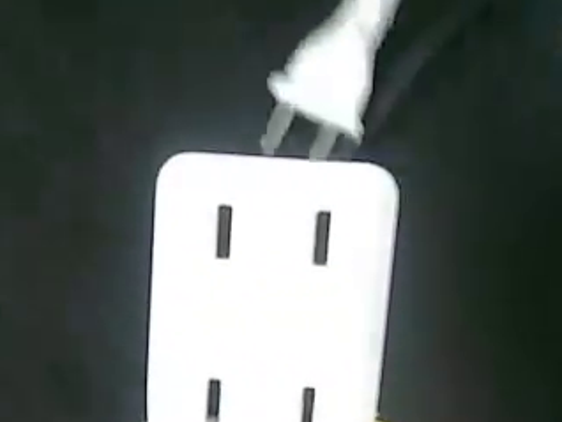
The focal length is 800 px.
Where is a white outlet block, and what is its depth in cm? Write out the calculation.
Location: (271, 248)
Endpoints: (150, 354), (381, 367)
Size in the image = sqrt((381 - 150)^2 + (367 - 354)^2) = 231 px
Actual size ≈ 3.1 cm
Distance = focal length * actual size / size in the image = 800 * 3.1 / 231 = 10.7 cm
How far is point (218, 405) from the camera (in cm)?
11.0
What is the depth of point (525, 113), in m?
0.208
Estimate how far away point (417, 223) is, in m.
0.219
